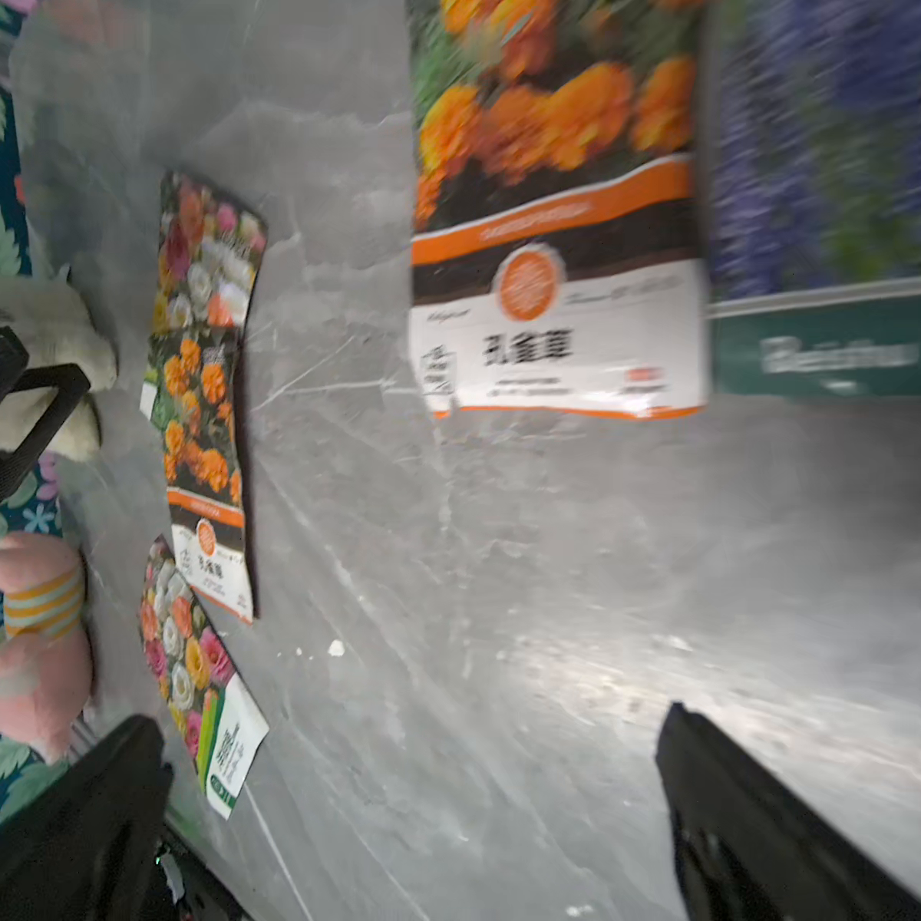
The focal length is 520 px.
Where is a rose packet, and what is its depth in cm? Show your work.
Pixel: (216, 714)
Edge pixels: (148, 554), (244, 779)
Apparent span = sqrt((244 - 148)^2 + (779 - 554)^2) = 245 px
Real span ≈ 17.9 cm
Depth = focal length * real span / apparent span = 520 * 17.9 / 245 = 38.0 cm
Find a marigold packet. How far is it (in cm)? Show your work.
Pixel: (559, 273)
Edge pixels: (415, 209), (692, 208)
Apparent span = sqrt((692 - 415)^2 + (209 - 208)^2) = 277 px
Real span ≈ 10.3 cm
Depth = focal length * real span / apparent span = 520 * 10.3 / 277 = 19.3 cm
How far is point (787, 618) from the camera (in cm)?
14.4
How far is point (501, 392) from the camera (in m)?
0.20
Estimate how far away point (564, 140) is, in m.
0.17
